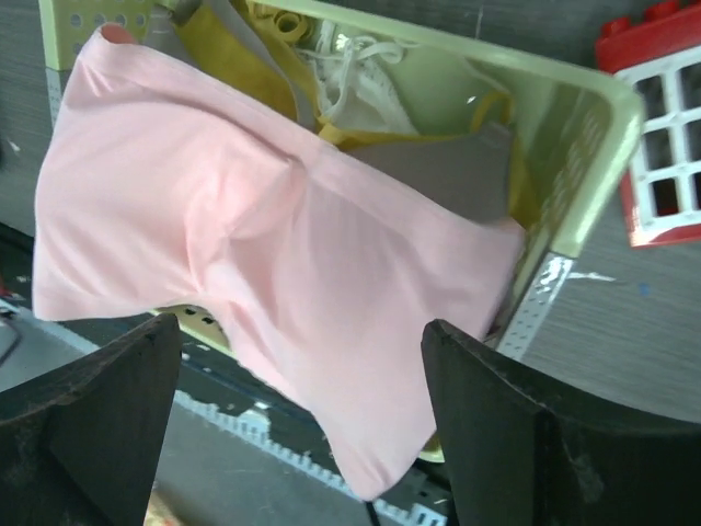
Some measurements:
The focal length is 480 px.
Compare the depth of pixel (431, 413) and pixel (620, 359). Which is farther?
pixel (620, 359)
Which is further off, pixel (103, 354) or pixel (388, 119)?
pixel (388, 119)
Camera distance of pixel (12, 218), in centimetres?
48.4
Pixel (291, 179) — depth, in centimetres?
23.1
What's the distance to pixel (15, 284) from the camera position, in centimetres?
52.0
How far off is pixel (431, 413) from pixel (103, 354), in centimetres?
16.7
